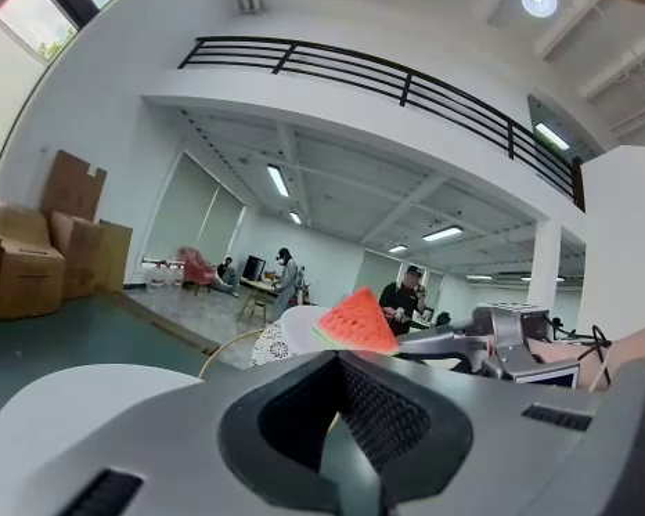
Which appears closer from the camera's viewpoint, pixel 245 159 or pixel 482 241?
pixel 245 159

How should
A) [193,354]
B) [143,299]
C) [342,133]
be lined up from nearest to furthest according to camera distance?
[193,354] < [342,133] < [143,299]

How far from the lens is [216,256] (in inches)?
207.56

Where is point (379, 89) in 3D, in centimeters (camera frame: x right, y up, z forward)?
(61.3, 186.3, 186.2)

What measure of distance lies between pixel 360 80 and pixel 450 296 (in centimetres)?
639.1

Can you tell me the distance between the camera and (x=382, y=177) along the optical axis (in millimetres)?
2796

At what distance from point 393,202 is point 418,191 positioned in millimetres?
834

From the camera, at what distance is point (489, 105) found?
1.820 meters

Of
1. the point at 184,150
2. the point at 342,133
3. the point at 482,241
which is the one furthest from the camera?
the point at 482,241

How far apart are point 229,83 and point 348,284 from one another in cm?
529.5

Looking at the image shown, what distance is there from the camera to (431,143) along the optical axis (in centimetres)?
162.4

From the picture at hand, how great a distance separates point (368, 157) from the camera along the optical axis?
2407 millimetres

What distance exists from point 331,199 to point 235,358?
3444 mm

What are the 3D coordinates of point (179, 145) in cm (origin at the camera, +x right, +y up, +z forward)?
(-231.0, 176.4, 275.1)

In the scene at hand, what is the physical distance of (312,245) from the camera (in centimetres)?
603.0

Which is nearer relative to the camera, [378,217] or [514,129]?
[514,129]

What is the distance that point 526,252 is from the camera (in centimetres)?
323.5

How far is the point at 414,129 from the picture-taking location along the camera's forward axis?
163.1cm

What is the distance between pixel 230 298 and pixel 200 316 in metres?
1.474

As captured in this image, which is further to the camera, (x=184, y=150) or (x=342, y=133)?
(x=184, y=150)

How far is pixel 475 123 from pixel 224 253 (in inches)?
242.23

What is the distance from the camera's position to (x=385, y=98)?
73.41 inches

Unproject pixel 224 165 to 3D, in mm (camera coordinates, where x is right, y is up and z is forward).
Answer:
(-2157, 2015, 4150)
